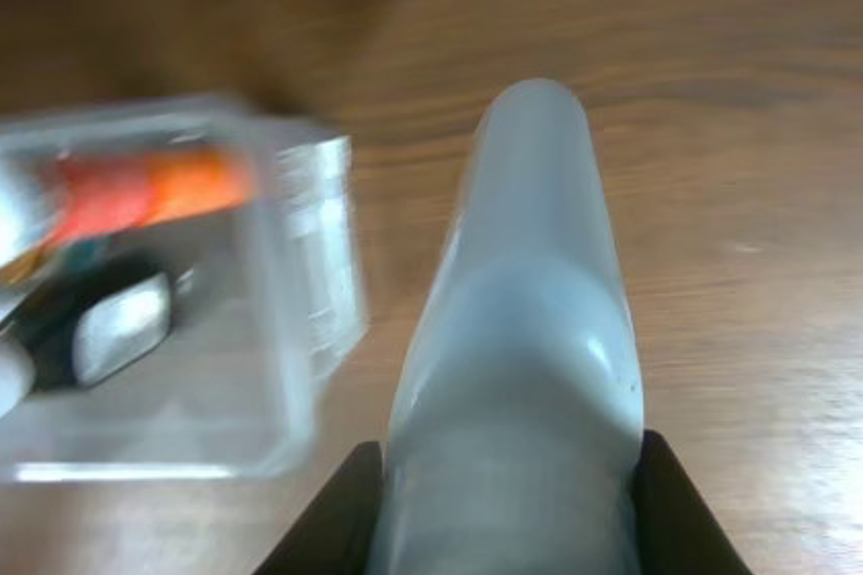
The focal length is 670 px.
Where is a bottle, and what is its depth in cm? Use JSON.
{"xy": [91, 319], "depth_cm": 28.1}
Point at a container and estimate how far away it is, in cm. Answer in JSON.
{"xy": [206, 413], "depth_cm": 35.5}
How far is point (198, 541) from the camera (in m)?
0.376
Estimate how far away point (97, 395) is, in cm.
36.6
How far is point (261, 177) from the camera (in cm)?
21.4
